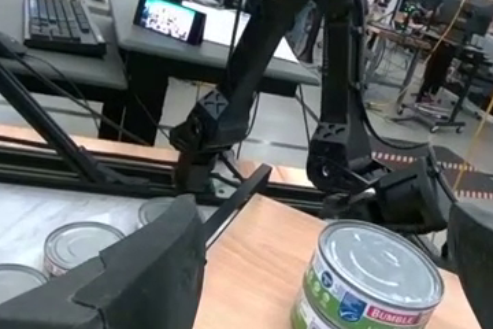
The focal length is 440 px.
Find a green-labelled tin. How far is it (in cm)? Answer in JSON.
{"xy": [371, 283], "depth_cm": 24.5}
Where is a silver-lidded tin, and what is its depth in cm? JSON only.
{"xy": [80, 240], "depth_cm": 50.0}
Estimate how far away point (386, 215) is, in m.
0.48
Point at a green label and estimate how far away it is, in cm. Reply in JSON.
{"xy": [384, 325], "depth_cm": 23.8}
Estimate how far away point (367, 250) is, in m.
0.27
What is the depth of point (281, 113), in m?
3.92
